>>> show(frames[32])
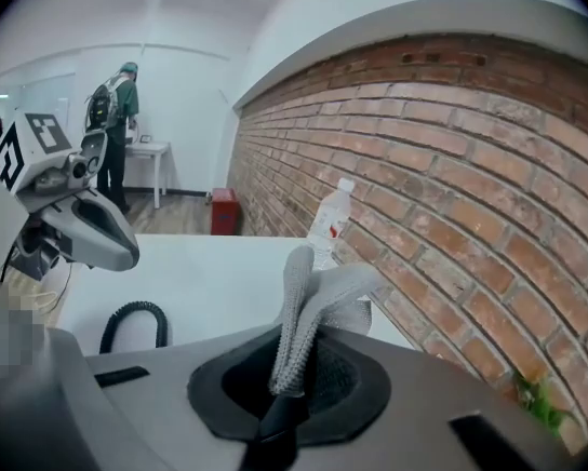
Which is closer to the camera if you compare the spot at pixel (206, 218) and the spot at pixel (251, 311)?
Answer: spot at pixel (251, 311)
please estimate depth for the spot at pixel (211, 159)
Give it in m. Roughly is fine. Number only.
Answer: 2.2
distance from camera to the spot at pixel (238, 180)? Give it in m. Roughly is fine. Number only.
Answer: 1.7
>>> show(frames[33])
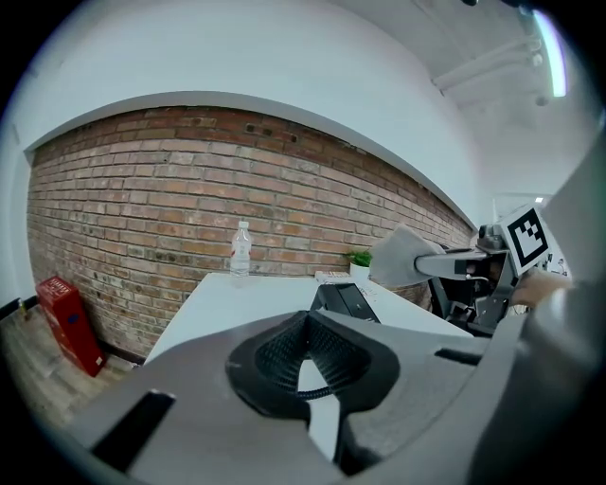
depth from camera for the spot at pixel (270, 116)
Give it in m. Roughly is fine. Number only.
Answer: 0.5
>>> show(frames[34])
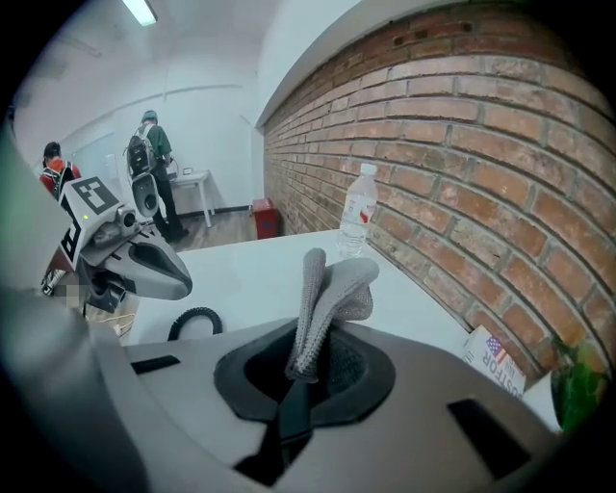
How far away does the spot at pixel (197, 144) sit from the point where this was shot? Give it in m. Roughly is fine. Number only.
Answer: 1.7
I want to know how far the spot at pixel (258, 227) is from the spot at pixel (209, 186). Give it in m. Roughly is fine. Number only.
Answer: 1.7
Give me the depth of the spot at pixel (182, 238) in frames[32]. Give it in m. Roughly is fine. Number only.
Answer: 0.3
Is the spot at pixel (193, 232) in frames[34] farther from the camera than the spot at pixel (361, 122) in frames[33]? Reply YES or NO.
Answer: YES
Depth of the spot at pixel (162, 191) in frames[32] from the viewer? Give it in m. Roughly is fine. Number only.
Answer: 2.1
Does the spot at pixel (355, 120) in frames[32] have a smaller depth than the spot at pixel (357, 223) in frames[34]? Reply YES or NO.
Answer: NO
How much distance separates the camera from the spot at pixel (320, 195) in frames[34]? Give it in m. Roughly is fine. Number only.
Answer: 0.7
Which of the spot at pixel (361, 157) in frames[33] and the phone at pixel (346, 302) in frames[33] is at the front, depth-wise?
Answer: phone at pixel (346, 302) in frames[33]
